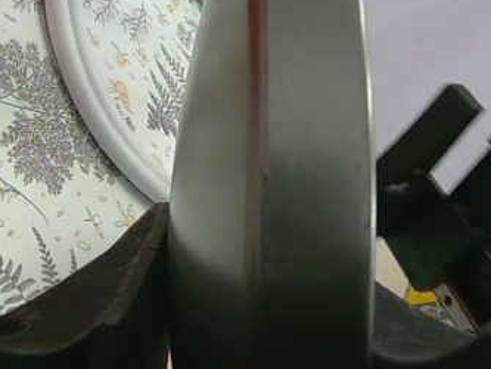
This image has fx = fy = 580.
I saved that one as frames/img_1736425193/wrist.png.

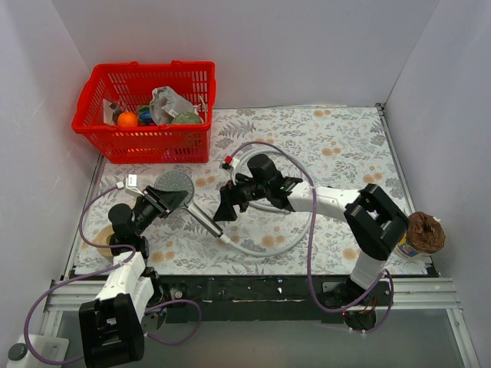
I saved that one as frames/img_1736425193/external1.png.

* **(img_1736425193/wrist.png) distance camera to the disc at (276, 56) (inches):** 2.6
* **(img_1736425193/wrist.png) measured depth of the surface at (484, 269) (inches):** 11.4
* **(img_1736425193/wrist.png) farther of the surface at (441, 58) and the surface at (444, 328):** surface at (441, 58)
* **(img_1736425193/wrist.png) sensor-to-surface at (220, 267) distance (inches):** 2.9
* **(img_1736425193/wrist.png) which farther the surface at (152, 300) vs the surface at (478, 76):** surface at (478, 76)
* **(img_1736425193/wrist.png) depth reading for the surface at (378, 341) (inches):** 2.8
